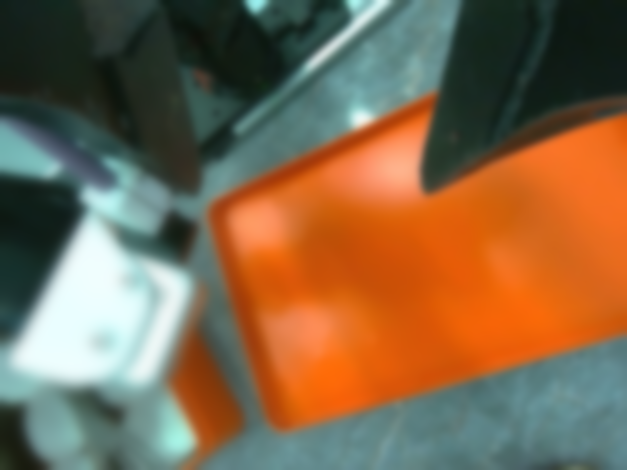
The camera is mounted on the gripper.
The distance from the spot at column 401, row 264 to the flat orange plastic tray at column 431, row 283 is 0.026 m.
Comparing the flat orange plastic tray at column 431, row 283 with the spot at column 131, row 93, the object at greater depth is the flat orange plastic tray at column 431, row 283.
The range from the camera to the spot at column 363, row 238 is 0.307 m.
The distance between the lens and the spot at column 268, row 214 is 0.336 m.
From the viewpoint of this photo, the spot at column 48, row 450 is 0.345 m away.
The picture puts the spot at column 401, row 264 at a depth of 0.295 m.
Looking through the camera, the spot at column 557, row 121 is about 0.080 m away.
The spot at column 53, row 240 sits 0.169 m from the camera.
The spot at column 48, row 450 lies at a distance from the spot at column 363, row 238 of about 0.342 m.
